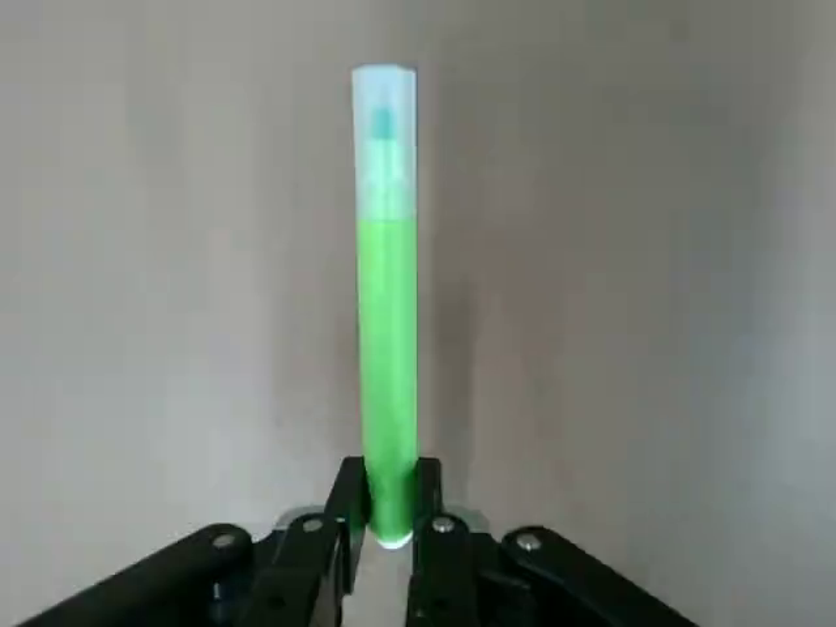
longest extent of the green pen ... 12.6 cm.
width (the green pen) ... 1.5 cm.
